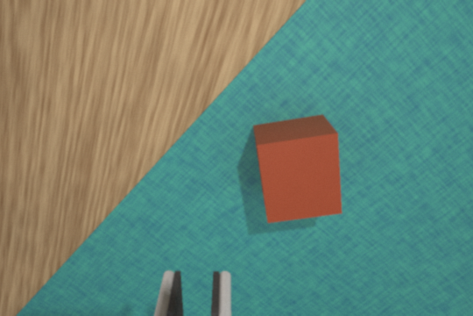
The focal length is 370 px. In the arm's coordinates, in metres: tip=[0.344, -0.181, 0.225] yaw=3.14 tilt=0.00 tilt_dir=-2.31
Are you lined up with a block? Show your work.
Block: at (299, 168)
Where the gripper would land: (213, 141)
Offset right in the picture ~ 0.050 m
Offset up in the picture ~ -0.003 m
Picture right, in the arm's axes = (cos(yaw), sin(yaw)) = (cos(3.14), sin(3.14)) = (-1.000, 0.002)
Picture up, in the arm's axes = (-sin(yaw), cos(yaw)) = (-0.002, -1.000)
Move = offset right * picture right + offset up * picture up = 0.050 * (-1.000, 0.002) + (-0.003) * (-0.002, -1.000) = (-0.050, 0.003) m
New position = tip + move = (0.344, -0.181) + (-0.050, 0.003) = (0.294, -0.178) m
Distance to move = sqrt((-0.050)**2 + 0.003**2) = 0.050 m
Lined up (within 0.02 m)? 0.050 >= 0.02, so no
